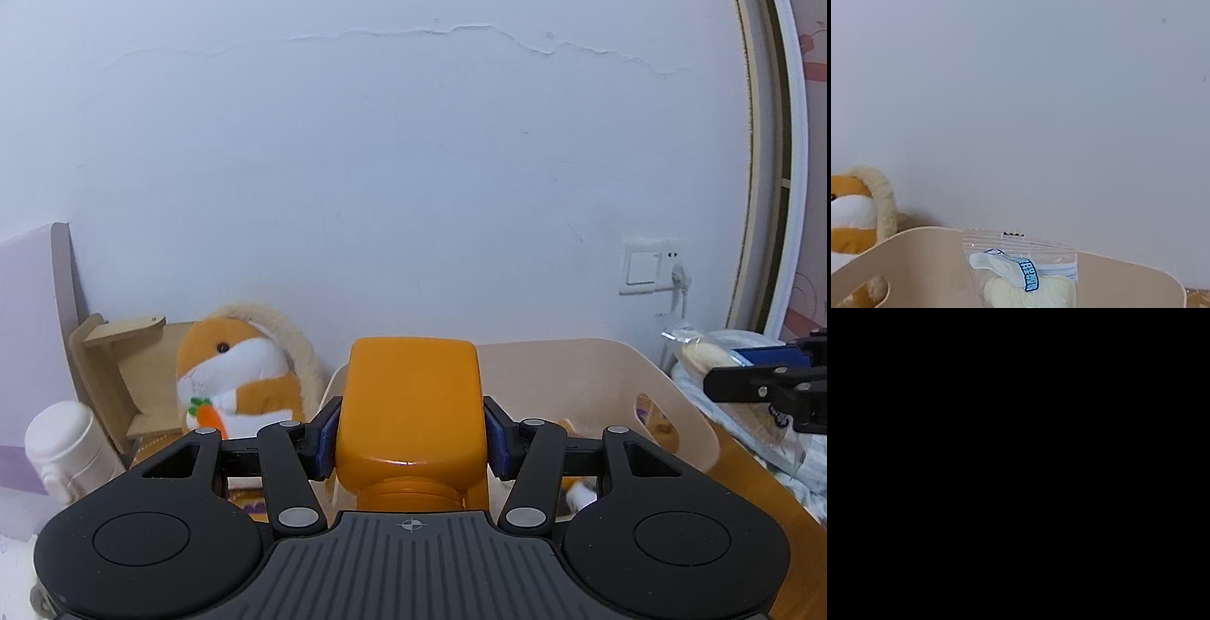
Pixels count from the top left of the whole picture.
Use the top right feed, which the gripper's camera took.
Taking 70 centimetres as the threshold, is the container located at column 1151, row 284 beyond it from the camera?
no

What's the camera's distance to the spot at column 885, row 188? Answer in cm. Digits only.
46.6

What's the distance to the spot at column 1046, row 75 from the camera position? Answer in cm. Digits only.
48.8

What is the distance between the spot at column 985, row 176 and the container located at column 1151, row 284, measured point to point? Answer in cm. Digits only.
27.9

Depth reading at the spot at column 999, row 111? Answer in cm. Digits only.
51.8

